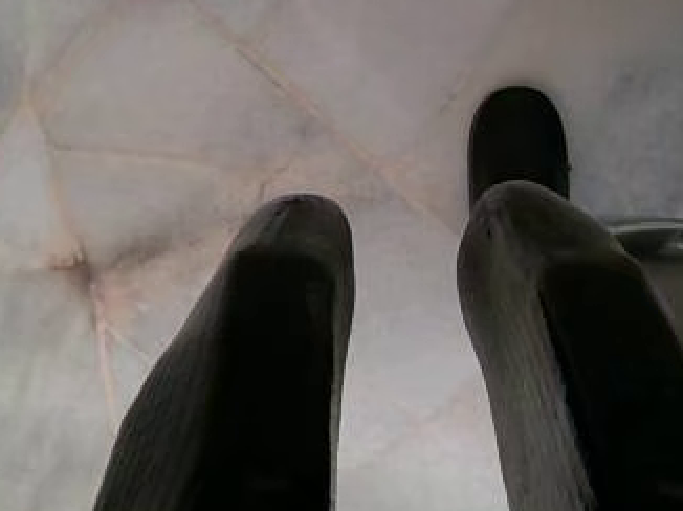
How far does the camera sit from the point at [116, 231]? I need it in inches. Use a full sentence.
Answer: The point at [116, 231] appears at a camera distance of 27.9 in.
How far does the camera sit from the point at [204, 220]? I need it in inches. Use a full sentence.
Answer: The point at [204, 220] appears at a camera distance of 27.4 in.
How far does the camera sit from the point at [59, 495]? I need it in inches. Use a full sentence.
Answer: The point at [59, 495] appears at a camera distance of 30.0 in.
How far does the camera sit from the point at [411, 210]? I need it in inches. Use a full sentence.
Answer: The point at [411, 210] appears at a camera distance of 26.5 in.
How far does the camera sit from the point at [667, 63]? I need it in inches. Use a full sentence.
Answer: The point at [667, 63] appears at a camera distance of 25.0 in.
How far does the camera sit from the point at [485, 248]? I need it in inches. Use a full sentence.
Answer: The point at [485, 248] appears at a camera distance of 3.7 in.
